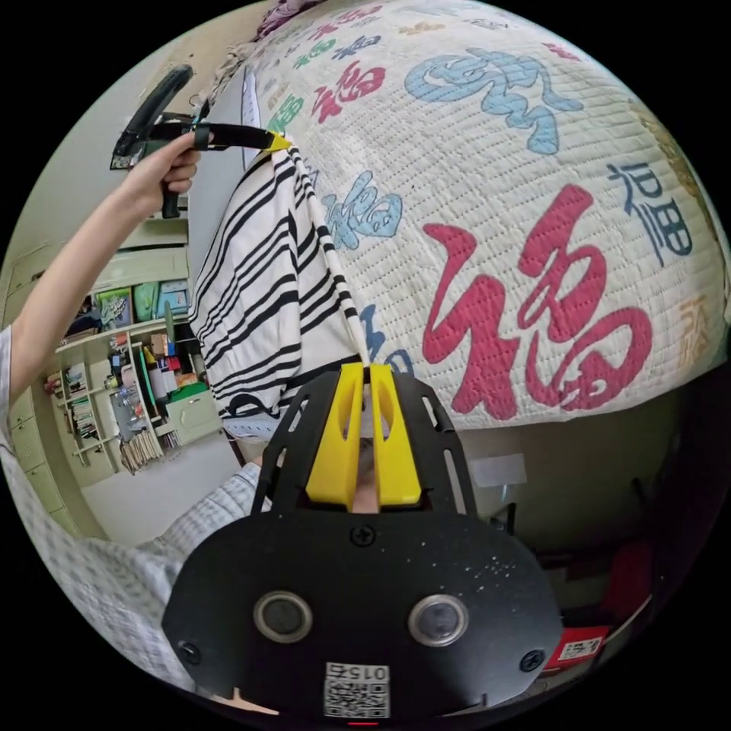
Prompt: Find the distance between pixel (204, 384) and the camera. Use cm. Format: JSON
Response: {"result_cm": 193.0}

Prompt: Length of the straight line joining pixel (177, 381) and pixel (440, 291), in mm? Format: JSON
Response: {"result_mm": 2604}

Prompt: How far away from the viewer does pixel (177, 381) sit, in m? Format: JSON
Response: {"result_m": 1.740}

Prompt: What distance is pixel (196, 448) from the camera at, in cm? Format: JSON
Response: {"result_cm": 200.6}

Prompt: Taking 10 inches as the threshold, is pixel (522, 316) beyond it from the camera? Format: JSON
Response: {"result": false}

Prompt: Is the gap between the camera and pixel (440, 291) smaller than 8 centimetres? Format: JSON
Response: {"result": false}

